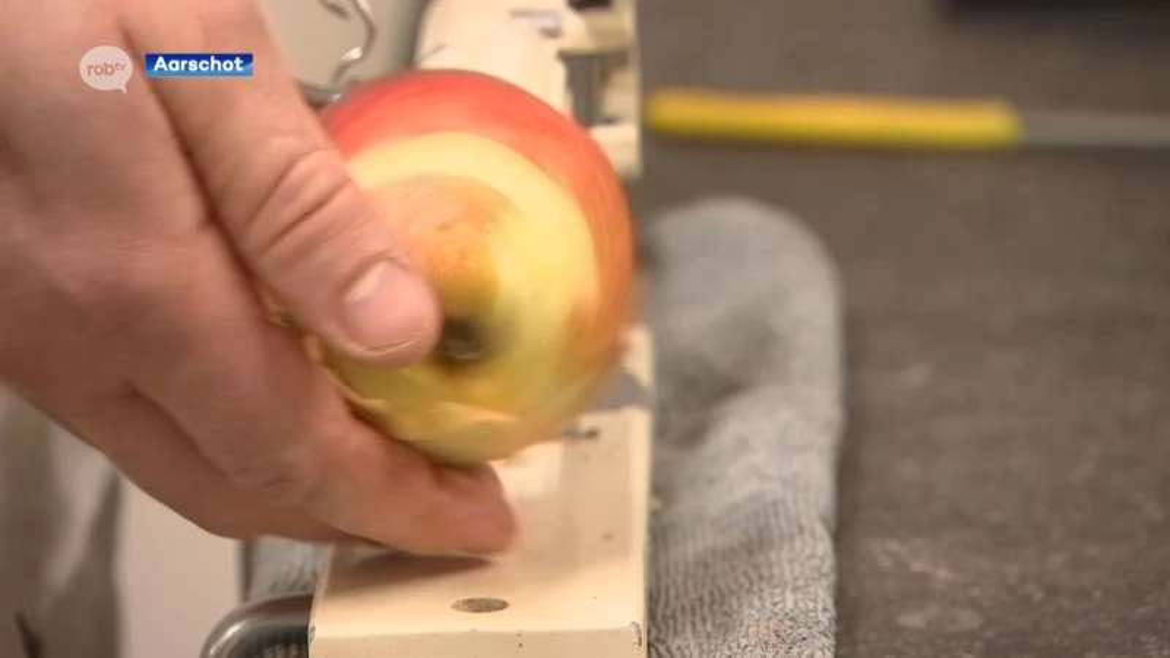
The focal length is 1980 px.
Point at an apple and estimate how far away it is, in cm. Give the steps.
Pixel: (489, 261)
Opposite edges: (457, 70), (518, 451)
Span in pixels = sqrt((518 - 457)^2 + (451 - 70)^2) = 386 px
True span: about 7.5 cm
Depth = focal length * true span / span in pixels = 1980 * 7.5 / 386 = 38.5 cm
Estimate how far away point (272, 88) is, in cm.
36.0
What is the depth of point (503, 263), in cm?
37.7
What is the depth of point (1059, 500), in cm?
54.5
